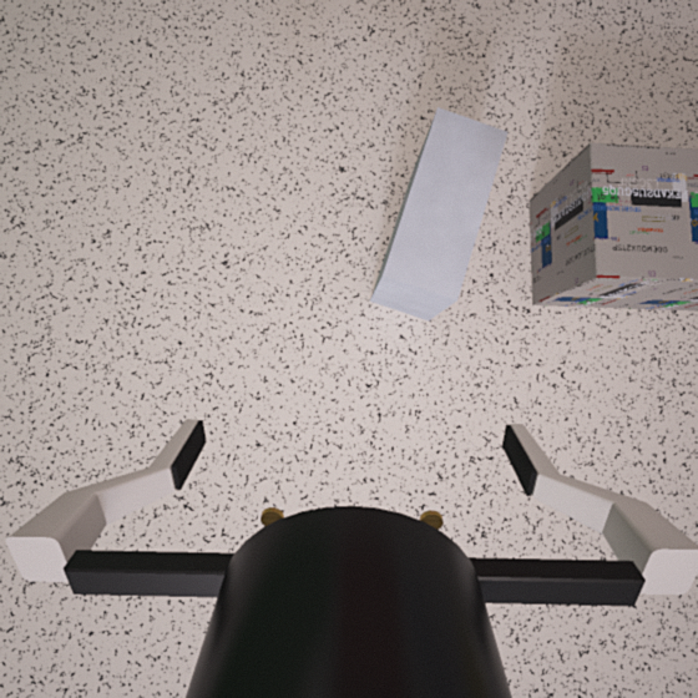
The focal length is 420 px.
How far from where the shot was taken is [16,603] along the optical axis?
26.7cm

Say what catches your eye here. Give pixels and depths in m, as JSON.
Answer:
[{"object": "box", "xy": [618, 229], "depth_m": 0.241}, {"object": "block", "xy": [439, 216], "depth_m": 0.245}]

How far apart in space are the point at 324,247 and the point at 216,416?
14.4cm

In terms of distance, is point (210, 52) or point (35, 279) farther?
point (210, 52)

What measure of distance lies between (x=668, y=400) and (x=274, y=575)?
0.346 metres

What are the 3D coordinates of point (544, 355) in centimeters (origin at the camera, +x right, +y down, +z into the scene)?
(14.4, 0.5, 30.8)

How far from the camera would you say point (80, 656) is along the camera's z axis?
0.266 meters

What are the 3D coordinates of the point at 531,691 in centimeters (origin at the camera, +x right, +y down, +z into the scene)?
(12.3, 23.1, 28.1)

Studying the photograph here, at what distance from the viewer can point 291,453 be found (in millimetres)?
288

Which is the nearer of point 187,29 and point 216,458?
point 216,458

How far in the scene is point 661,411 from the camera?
1.012ft

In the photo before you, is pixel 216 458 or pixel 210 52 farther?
pixel 210 52

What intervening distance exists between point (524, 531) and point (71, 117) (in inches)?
17.44

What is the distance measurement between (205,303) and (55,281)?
0.104m

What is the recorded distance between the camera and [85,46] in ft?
1.025

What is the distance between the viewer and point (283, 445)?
0.947ft

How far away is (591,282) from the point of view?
0.811 ft

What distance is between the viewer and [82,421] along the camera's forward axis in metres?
0.282
